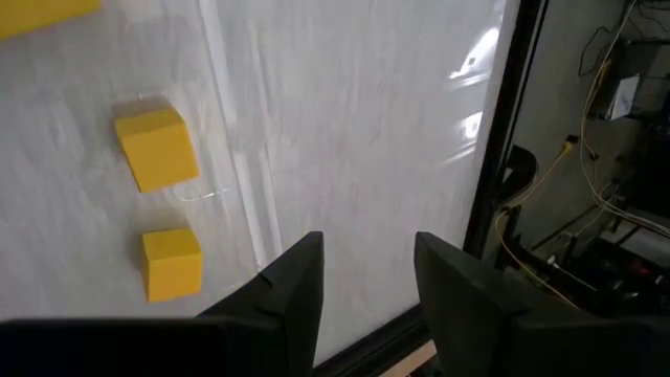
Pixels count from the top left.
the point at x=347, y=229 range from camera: 310 millimeters
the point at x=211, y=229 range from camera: 234 millimeters
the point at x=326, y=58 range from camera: 225 millimeters
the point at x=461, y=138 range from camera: 346 millimeters
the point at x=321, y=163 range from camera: 262 millimeters
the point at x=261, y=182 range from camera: 239 millimeters
